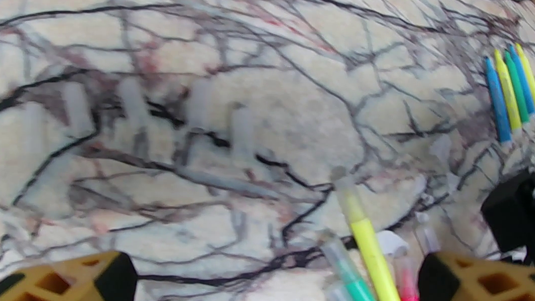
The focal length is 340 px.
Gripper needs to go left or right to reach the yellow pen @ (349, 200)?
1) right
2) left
1

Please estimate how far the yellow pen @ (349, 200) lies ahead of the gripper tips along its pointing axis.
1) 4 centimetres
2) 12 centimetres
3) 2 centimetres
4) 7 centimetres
2

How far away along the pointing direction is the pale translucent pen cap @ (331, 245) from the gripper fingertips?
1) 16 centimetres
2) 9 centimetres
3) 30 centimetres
2

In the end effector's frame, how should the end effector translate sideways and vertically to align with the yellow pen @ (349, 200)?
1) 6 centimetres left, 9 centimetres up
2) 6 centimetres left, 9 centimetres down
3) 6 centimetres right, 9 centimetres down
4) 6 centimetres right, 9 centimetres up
3

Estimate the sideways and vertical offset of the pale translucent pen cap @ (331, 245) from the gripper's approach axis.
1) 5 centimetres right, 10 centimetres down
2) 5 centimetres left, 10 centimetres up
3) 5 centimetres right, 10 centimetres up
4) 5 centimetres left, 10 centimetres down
1

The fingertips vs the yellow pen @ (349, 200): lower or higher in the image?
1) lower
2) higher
1

